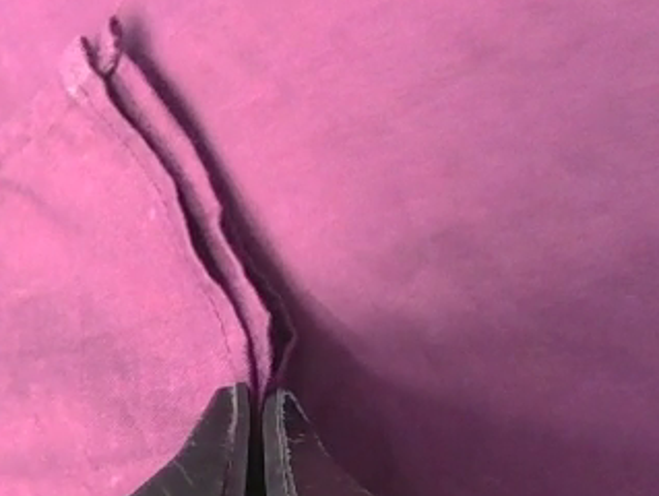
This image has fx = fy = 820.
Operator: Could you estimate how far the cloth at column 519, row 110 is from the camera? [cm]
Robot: 11.6 cm
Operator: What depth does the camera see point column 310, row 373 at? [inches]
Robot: 6.2 in
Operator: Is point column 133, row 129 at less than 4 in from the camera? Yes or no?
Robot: No
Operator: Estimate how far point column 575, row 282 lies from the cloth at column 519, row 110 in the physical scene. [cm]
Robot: 2.5 cm
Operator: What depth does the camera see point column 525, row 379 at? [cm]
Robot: 12.7 cm
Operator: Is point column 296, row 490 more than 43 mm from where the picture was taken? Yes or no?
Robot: Yes
